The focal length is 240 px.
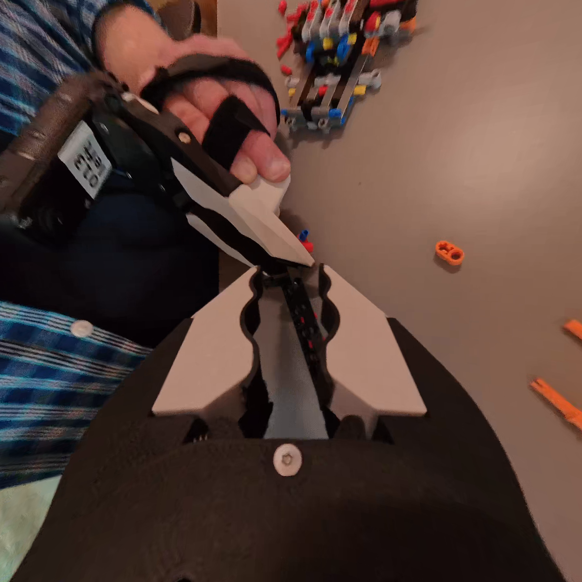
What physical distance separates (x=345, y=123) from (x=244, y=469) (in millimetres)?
228

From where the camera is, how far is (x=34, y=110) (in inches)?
6.74

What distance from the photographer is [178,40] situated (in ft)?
0.967

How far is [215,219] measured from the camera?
0.601 ft

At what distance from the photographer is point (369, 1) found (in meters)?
0.161

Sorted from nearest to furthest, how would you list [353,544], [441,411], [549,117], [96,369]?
[353,544]
[441,411]
[549,117]
[96,369]

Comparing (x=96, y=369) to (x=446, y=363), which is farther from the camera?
(x=96, y=369)

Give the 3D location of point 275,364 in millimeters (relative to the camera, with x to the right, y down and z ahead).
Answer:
(-13, 58, 193)

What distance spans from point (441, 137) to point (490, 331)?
122mm

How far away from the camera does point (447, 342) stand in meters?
0.136

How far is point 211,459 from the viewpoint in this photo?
0.162ft

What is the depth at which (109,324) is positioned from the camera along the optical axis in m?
0.202

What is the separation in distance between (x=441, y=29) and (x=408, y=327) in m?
0.202

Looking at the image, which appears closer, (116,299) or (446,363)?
(446,363)

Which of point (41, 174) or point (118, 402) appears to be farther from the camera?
point (41, 174)

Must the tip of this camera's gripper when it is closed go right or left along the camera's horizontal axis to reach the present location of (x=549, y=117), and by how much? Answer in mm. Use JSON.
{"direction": "right", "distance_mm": 135}

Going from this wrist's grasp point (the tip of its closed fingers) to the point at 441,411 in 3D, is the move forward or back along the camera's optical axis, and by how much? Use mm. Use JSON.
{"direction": "back", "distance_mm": 90}

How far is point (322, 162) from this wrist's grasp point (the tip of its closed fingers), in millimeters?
106

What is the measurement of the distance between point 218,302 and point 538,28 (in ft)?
0.753

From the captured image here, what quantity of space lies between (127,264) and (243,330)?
0.175 meters

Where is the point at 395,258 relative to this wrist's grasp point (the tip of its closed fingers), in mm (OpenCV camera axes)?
(67, -6, 5)

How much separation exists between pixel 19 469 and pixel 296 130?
348 mm

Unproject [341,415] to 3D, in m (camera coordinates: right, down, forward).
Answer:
(0.015, 0.038, 0.074)

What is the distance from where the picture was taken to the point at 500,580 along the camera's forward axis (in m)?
0.036

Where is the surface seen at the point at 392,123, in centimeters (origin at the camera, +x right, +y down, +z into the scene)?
(7.2, -11.9, 17.3)

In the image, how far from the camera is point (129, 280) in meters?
0.207

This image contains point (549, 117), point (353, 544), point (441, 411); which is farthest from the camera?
point (549, 117)
